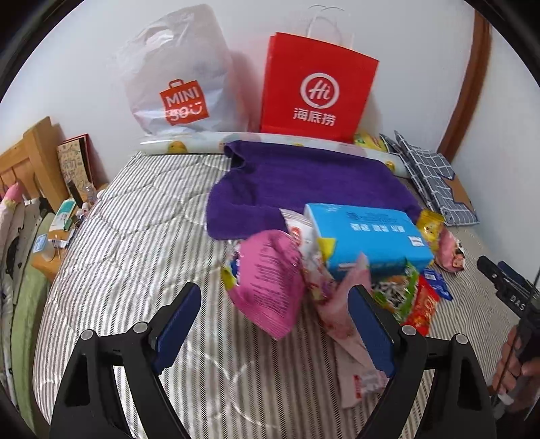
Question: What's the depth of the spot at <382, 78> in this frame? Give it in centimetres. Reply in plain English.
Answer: Depth: 41.5 centimeters.

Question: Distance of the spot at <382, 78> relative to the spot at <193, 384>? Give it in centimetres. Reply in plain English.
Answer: Roughly 73.4 centimeters in a straight line.

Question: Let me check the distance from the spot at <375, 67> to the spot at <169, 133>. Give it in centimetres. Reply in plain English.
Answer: About 46.8 centimeters apart.

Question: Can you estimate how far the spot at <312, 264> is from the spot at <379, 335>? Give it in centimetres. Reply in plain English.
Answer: roughly 8.3 centimeters

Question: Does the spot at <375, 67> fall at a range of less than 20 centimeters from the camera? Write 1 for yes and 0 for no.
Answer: 0

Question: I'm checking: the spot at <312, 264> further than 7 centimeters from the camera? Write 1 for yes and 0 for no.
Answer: 1

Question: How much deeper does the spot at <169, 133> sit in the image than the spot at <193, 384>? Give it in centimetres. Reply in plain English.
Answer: 23.3 centimeters behind.

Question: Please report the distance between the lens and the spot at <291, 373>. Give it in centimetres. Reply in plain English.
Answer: I'd estimate 15.0 centimeters.

